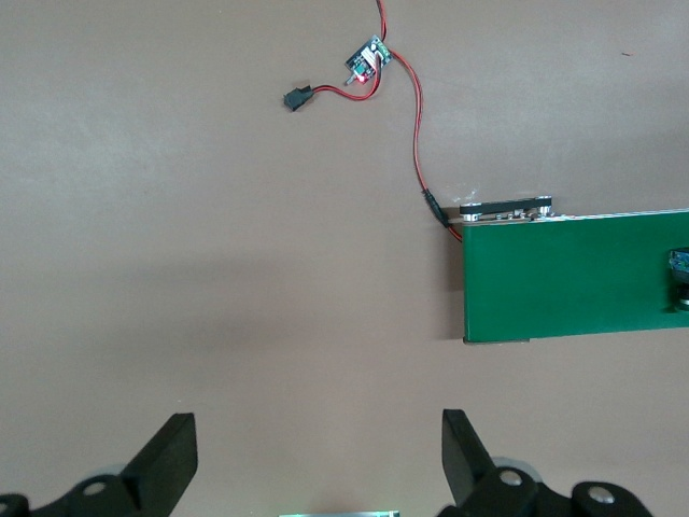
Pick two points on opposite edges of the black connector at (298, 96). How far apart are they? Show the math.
Actual size ≈ 3.8 cm
Opposite edges: (286, 105), (311, 87)
Size in pixels = √((311 - 286)² + (105 - 87)²) = 31 px
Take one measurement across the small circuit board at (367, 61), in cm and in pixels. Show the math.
Actual size ≈ 6.4 cm
Opposite edges: (345, 81), (385, 46)
Size in pixels = √((385 - 345)² + (81 - 46)²) = 53 px
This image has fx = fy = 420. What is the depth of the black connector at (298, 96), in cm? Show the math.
Distance from the camera = focal length × actual size / size in pixels = 420 × 3.8 / 31 = 51.5 cm
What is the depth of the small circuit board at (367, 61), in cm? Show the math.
Distance from the camera = focal length × actual size / size in pixels = 420 × 6.4 / 53 = 50.7 cm
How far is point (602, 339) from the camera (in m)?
0.601
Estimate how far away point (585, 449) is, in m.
0.635
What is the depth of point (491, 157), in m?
0.552
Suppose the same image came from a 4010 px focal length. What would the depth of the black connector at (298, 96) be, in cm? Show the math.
Distance from the camera = focal length × actual size / size in pixels = 4010 × 3.8 / 31 = 491.5 cm
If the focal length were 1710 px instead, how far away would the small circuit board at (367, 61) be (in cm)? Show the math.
Distance from the camera = focal length × actual size / size in pixels = 1710 × 6.4 / 53 = 206.5 cm
